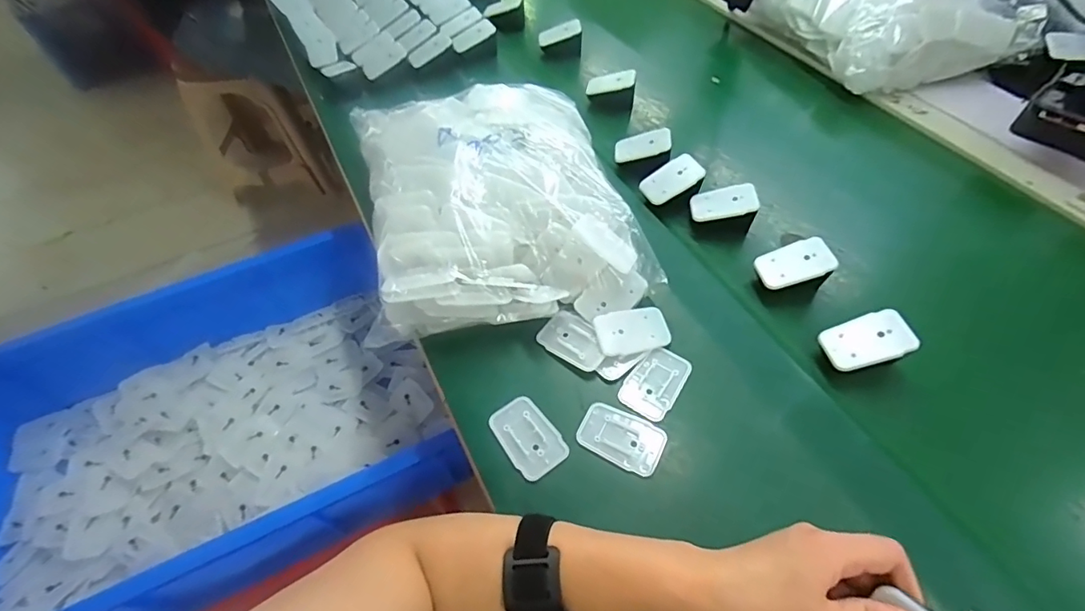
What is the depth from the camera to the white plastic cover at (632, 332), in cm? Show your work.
Opposite edges: (596, 337), (667, 324)
Real size across the line of sight ≈ 6.8 cm
Size in pixels = √((667 - 596)² + (337 - 324)²) = 72 px
Focal length ≈ 500 px
Distance = focal length · real size / size in pixels = 500 · 6.8 / 72 = 47.2 cm
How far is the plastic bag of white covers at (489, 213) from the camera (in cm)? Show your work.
Opposite edges: (379, 270), (664, 271)
Real size across the line of sight ≈ 30.8 cm
Size in pixels = √((664 - 379)² + (271 - 270)²) = 285 px
Distance = focal length · real size / size in pixels = 500 · 30.8 / 285 = 54.0 cm
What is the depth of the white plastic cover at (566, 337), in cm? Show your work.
Opposite edges: (547, 321), (601, 363)
Real size across the line of sight ≈ 6.5 cm
Size in pixels = √((601 - 547)² + (363 - 321)²) = 68 px
Distance = focal length · real size / size in pixels = 500 · 6.5 / 68 = 47.8 cm
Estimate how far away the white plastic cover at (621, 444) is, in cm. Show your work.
Opposite edges: (581, 422), (660, 457)
Real size across the line of sight ≈ 7.5 cm
Size in pixels = √((660 - 581)² + (457 - 422)²) = 86 px
Distance = focal length · real size / size in pixels = 500 · 7.5 / 86 = 43.6 cm
